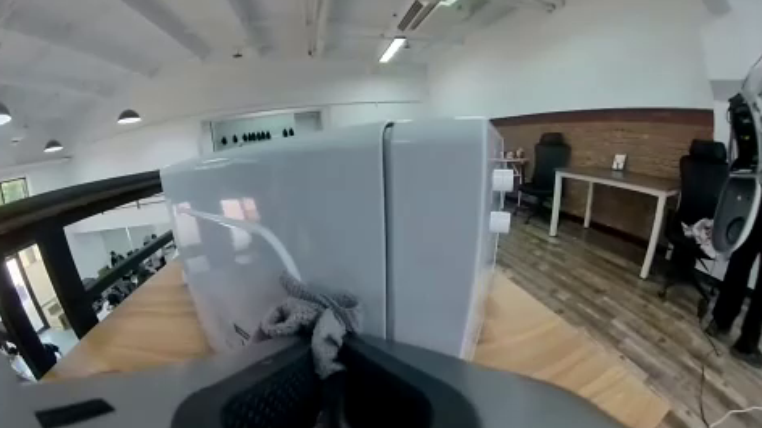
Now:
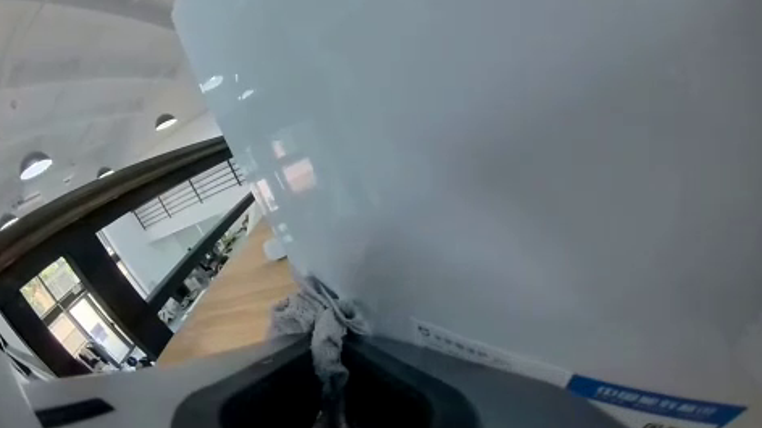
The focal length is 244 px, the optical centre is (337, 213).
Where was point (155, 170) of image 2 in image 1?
[116, 189]
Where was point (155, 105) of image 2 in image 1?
[125, 98]
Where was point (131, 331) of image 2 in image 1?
[65, 310]
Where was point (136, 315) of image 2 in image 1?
[73, 299]
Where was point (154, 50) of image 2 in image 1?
[143, 47]
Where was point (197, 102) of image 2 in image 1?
[167, 109]
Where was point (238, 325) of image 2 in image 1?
[151, 320]
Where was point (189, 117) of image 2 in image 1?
[153, 120]
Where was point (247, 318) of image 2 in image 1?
[158, 317]
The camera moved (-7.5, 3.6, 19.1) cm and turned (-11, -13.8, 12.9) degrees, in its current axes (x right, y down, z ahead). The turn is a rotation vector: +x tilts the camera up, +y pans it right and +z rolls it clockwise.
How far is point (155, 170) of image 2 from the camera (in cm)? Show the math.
In image 1: (116, 189)
Lens distortion: too large to triangulate
Depth ≈ 45.9 cm
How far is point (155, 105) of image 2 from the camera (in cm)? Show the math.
In image 1: (125, 98)
Lens distortion: too large to triangulate
Depth ≈ 452.6 cm
